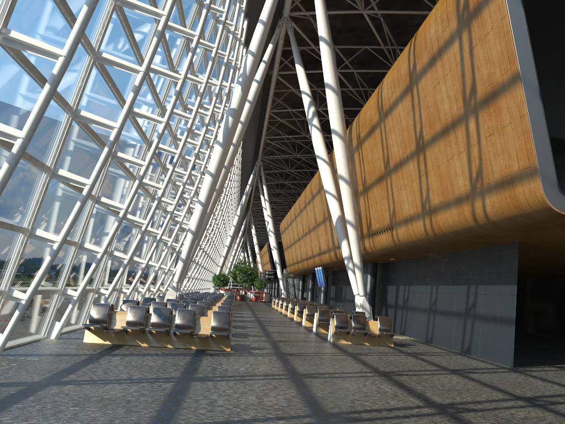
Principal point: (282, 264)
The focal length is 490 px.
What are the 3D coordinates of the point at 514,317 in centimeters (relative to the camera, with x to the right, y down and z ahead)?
(562, 128, 1178)

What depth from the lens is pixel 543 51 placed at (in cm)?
1306

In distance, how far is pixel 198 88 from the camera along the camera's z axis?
18.5 m

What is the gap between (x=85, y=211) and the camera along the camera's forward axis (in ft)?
36.0

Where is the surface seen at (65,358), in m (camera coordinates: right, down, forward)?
(-3.81, 1.64, 8.53)

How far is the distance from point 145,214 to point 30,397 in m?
11.5

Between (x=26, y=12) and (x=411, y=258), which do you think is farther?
(x=411, y=258)

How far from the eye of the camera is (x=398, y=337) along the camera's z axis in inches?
714

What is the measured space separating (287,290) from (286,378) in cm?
5324

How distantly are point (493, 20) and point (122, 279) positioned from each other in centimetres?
1293

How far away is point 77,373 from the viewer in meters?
7.31

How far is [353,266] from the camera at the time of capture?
811 inches

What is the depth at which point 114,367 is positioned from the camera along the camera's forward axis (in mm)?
8024

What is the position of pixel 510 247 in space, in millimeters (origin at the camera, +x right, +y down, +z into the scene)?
(5708, -432, 12201)

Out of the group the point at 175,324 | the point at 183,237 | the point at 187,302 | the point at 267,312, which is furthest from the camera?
the point at 267,312

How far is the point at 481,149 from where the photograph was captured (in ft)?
31.6

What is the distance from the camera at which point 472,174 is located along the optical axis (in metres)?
10.2

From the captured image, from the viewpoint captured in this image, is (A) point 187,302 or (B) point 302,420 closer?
(B) point 302,420

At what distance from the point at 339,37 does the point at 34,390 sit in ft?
96.5

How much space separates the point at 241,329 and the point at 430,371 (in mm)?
7986

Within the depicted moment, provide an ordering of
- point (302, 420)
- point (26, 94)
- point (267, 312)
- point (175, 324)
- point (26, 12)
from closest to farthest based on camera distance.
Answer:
point (302, 420) → point (26, 12) → point (26, 94) → point (175, 324) → point (267, 312)

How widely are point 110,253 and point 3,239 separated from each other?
6.03 meters

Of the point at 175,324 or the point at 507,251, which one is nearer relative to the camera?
the point at 175,324
